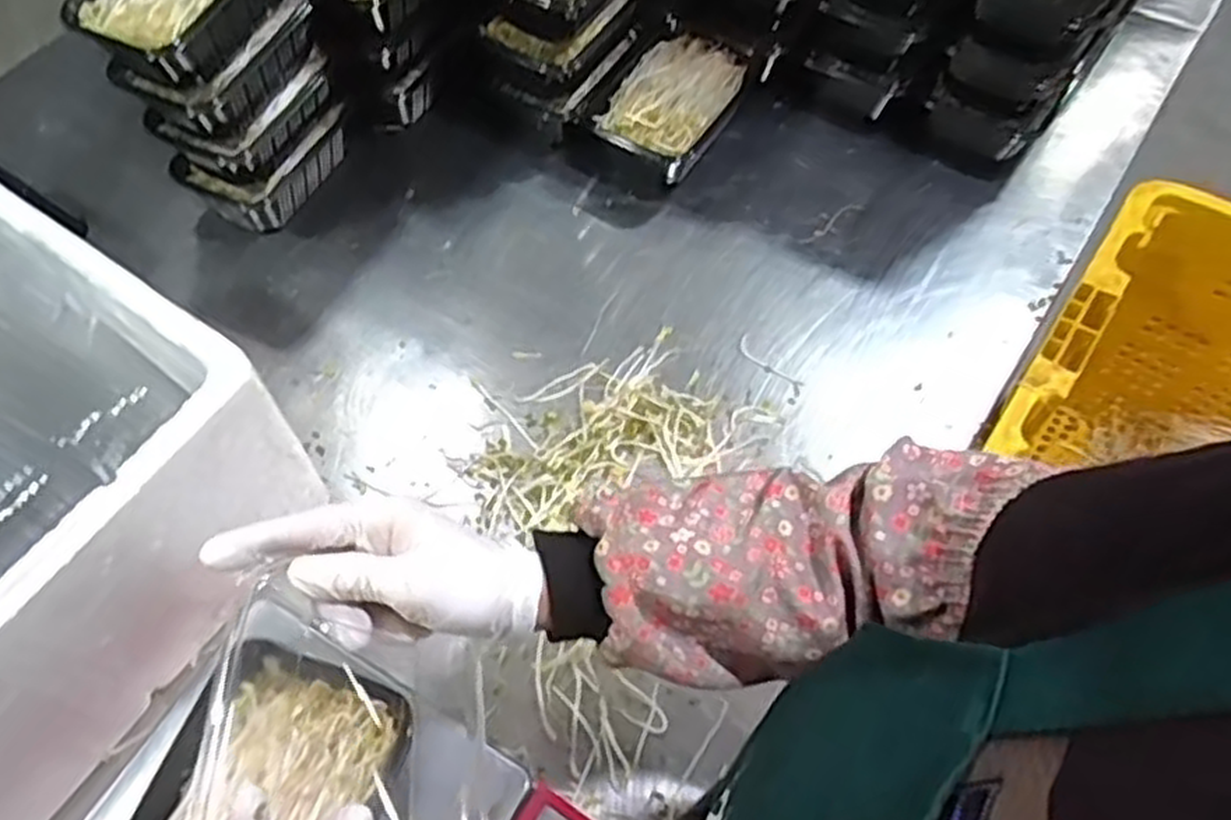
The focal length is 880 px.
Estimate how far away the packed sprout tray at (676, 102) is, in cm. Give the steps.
Edges: (724, 46), (615, 168)
Physical size ≈ 17.1 cm
Size in pixels = √((724 - 615)² + (168 - 46)²) = 164 px
Depth = focal length · physical size / size in pixels = 880 · 17.1 / 164 = 91.8 cm
